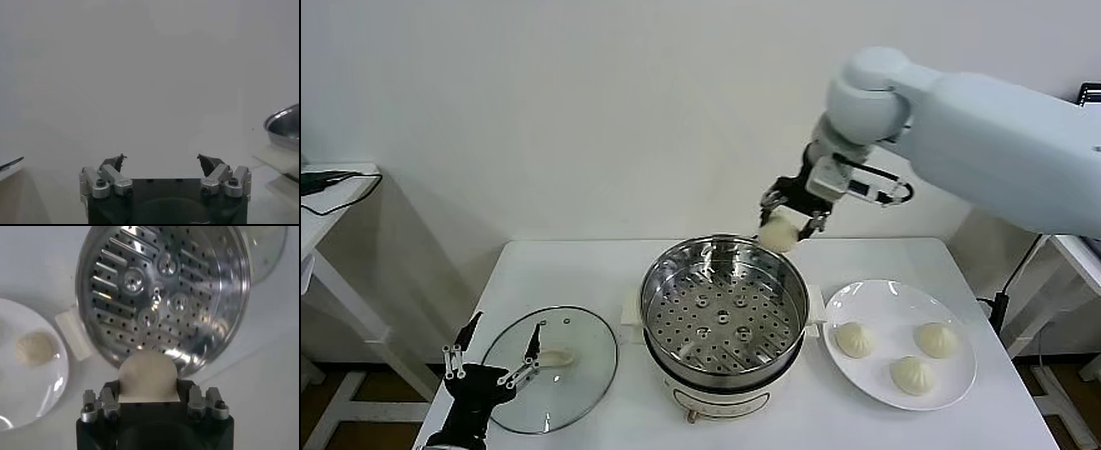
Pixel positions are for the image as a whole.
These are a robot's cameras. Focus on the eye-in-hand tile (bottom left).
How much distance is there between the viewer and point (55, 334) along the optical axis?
0.46m

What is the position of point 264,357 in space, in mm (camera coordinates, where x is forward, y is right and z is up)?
(672, 382, -66)

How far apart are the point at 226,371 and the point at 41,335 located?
56.7cm

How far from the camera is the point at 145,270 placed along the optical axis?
0.37 m

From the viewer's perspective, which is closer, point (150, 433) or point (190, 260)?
point (150, 433)

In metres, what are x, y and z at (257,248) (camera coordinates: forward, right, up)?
(0.585, 0.309, 0.258)

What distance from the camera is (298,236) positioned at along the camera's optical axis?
631 millimetres

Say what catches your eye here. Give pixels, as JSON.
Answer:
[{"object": "baozi", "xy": [147, 376]}]

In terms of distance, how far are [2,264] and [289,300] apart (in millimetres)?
828

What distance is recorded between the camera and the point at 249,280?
1.174 feet

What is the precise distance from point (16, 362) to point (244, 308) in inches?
20.27

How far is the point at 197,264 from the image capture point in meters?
0.39

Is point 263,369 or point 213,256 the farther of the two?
point 263,369

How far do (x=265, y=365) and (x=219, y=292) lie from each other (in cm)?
36.5

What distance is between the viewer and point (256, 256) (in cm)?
59.8

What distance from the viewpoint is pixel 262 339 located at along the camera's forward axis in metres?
0.70

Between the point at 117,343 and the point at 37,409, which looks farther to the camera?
the point at 37,409

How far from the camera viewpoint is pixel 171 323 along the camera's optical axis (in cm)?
40.2
